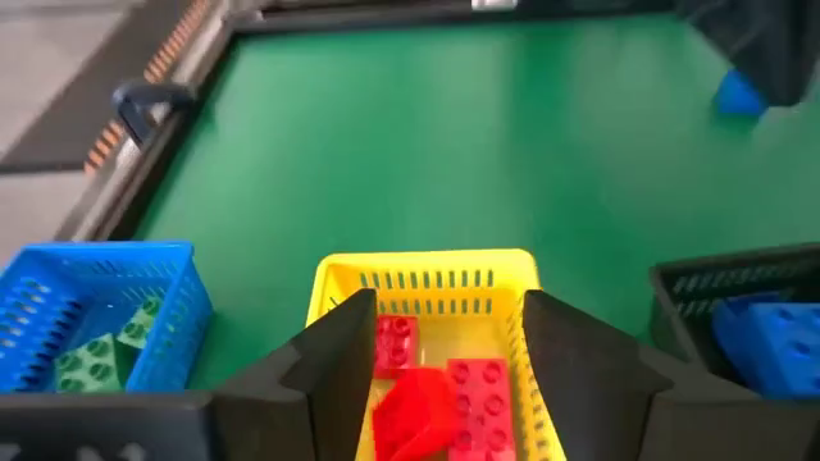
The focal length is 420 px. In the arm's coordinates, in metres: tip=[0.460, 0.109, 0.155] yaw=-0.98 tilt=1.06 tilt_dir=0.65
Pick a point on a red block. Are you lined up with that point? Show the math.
Red block: at (484, 439)
Going straight down, the gripper lands at: (463, 432)
Error right in the image ≈ 0.010 m
Error up in the image ≈ -0.003 m
Image right, in the arm's axes = (cos(yaw), sin(yaw)) = (cos(-0.98), sin(-0.98)) = (0.557, -0.830)
Image up, in the arm's axes = (-sin(yaw), cos(yaw)) = (0.830, 0.557)
Move = error right × image right + error up × image up = 0.010 × (0.557, -0.830) + (-0.003) × (0.830, 0.557) = (0.003, -0.010) m
Goal = tip + move = (0.460, 0.109) + (0.003, -0.010) = (0.463, 0.099) m
Distance to move = √(0.003² + (-0.010)²) = 0.010 m
Lined up (within 0.02 m)? 0.010 < 0.02, so yes
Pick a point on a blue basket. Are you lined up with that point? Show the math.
Blue basket: at (74, 286)
Going straight down, the gripper lands at: (463, 432)
Error right in the image ≈ -0.251 m
Error up in the image ≈ 0.097 m
Image right, in the arm's axes = (cos(yaw), sin(yaw)) = (cos(-0.98), sin(-0.98)) = (0.557, -0.830)
Image up, in the arm's axes = (-sin(yaw), cos(yaw)) = (0.830, 0.557)
Move = error right × image right + error up × image up = -0.251 × (0.557, -0.830) + 0.097 × (0.830, 0.557) = (-0.059, 0.262) m
Goal = tip + move = (0.460, 0.109) + (-0.059, 0.262) = (0.401, 0.371) m
Distance to move = √((-0.059)² + 0.262²) = 0.269 m
Lined up (within 0.02 m)? 0.269 ≥ 0.02, so no
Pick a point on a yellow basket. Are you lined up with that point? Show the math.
Yellow basket: at (459, 288)
Going straight down, the gripper lands at: (463, 432)
Error right in the image ≈ 0.004 m
Error up in the image ≈ 0.071 m
Image right, in the arm's axes = (cos(yaw), sin(yaw)) = (cos(-0.98), sin(-0.98)) = (0.557, -0.830)
Image up, in the arm's axes = (-sin(yaw), cos(yaw)) = (0.830, 0.557)
Move = error right × image right + error up × image up = 0.004 × (0.557, -0.830) + 0.071 × (0.830, 0.557) = (0.061, 0.036) m
Goal = tip + move = (0.460, 0.109) + (0.061, 0.036) = (0.521, 0.145) m
Distance to move = √(0.061² + 0.036²) = 0.071 m
Lined up (within 0.02 m)? 0.071 ≥ 0.02, so no
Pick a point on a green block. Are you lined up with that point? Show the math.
Green block: at (95, 365)
Going straight down, the gripper lands at: (463, 432)
Error right in the image ≈ -0.207 m
Error up in the image ≈ 0.041 m
Image right, in the arm's axes = (cos(yaw), sin(yaw)) = (cos(-0.98), sin(-0.98)) = (0.557, -0.830)
Image up, in the arm's axes = (-sin(yaw), cos(yaw)) = (0.830, 0.557)
Move = error right × image right + error up × image up = -0.207 × (0.557, -0.830) + 0.041 × (0.830, 0.557) = (-0.081, 0.195) m
Goal = tip + move = (0.460, 0.109) + (-0.081, 0.195) = (0.379, 0.304) m
Distance to move = √((-0.081)² + 0.195²) = 0.211 m
Lined up (within 0.02 m)? 0.211 ≥ 0.02, so no
